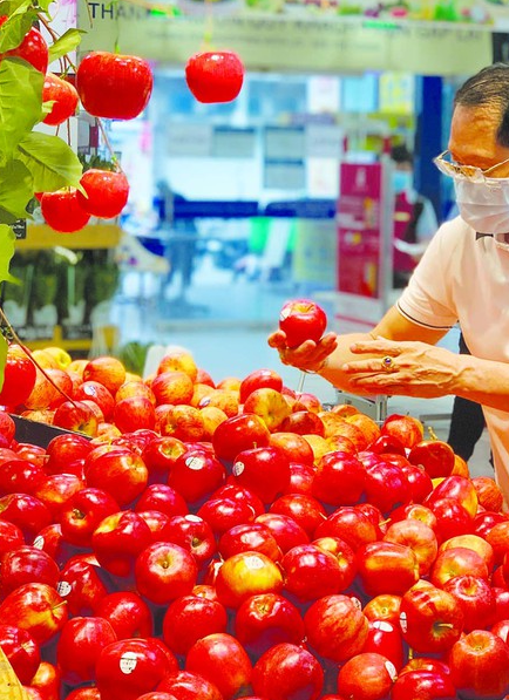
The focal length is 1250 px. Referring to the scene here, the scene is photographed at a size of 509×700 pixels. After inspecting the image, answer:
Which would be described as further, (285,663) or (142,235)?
(142,235)

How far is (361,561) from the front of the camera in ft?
5.78

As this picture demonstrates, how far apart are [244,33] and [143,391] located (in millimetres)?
8432

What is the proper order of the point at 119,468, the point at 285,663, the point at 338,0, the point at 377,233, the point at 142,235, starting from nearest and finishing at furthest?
1. the point at 285,663
2. the point at 119,468
3. the point at 377,233
4. the point at 338,0
5. the point at 142,235

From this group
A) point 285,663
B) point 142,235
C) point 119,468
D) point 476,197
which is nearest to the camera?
point 285,663

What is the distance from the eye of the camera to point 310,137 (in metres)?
13.1

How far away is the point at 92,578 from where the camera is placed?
5.60 feet

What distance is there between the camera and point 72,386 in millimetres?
2476

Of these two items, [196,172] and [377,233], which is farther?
[196,172]

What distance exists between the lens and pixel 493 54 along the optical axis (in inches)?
437

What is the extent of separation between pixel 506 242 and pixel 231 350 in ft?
28.3

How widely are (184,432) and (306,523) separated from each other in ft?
1.28

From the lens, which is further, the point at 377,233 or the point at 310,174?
the point at 310,174

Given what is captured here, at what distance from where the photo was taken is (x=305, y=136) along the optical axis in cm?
1363

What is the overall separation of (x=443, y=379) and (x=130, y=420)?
0.58 meters

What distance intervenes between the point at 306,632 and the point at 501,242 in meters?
1.21

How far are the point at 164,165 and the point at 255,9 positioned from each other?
180 inches

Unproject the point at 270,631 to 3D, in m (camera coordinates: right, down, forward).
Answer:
(0.02, 0.36, 1.60)

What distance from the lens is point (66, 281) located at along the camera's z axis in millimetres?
6469

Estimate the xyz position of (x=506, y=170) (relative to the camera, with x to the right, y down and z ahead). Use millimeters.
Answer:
(493, -352, 2419)

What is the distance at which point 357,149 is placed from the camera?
13.1 meters

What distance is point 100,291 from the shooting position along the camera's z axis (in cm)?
655

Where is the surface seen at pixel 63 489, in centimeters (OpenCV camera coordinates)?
(-29, 21, 190)
